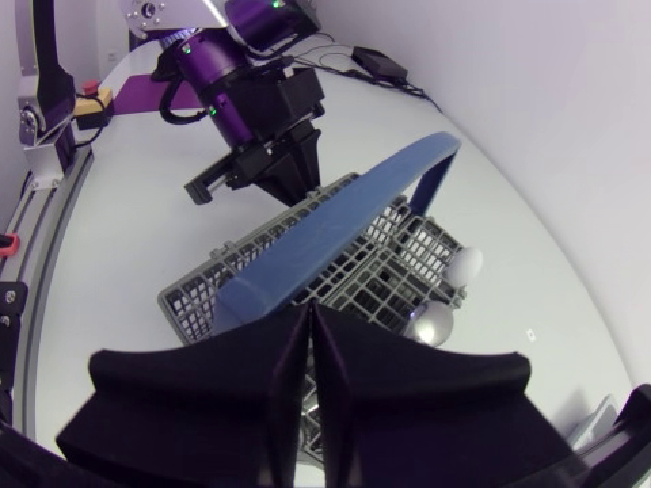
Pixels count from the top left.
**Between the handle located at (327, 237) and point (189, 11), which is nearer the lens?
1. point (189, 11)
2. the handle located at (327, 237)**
2.

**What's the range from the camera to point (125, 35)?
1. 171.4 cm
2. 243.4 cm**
1.

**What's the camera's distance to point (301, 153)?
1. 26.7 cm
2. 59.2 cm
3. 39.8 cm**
1.

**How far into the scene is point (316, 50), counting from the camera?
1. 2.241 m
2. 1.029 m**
2.

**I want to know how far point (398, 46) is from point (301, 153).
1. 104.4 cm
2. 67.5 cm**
1.

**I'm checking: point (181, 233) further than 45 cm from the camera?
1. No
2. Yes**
1.

